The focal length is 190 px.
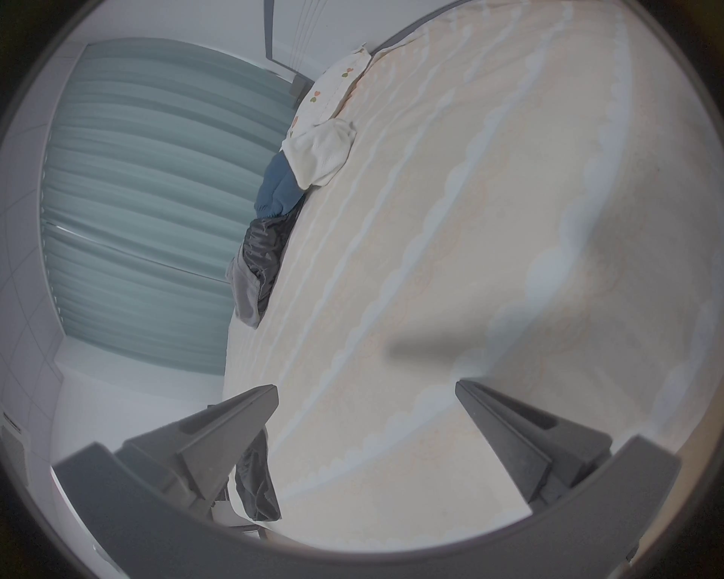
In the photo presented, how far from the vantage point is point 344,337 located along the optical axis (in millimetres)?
174

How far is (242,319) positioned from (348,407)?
1.404 ft

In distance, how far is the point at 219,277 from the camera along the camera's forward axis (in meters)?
1.557

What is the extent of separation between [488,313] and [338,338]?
0.428 ft

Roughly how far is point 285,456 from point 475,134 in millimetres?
411

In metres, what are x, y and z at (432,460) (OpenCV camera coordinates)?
(0.039, 0.093, 0.083)

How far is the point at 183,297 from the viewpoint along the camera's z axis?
148.8 centimetres

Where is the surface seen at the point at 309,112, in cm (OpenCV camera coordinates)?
(-16.1, -55.5, 46.7)

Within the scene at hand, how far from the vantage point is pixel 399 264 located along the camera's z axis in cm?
14.2

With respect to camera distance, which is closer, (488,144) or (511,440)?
(511,440)

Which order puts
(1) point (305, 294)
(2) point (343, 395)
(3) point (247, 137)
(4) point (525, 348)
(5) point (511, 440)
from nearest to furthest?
(5) point (511, 440), (4) point (525, 348), (2) point (343, 395), (1) point (305, 294), (3) point (247, 137)

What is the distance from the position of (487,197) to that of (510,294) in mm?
60

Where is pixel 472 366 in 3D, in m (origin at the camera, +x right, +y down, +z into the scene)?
(0.055, 0.038, 0.086)

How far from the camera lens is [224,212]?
4.169 ft

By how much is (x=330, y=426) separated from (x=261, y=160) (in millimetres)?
1633

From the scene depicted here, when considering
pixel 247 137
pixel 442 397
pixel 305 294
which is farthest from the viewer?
pixel 247 137

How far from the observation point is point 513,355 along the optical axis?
0.236 feet

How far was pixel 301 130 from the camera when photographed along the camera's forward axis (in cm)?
48.9

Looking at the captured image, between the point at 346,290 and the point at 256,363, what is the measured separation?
0.377m

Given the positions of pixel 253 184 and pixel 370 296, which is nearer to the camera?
pixel 370 296

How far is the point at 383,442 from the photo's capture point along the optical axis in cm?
11.1

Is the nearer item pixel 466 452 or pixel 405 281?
pixel 466 452

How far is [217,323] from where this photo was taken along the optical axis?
1812 mm
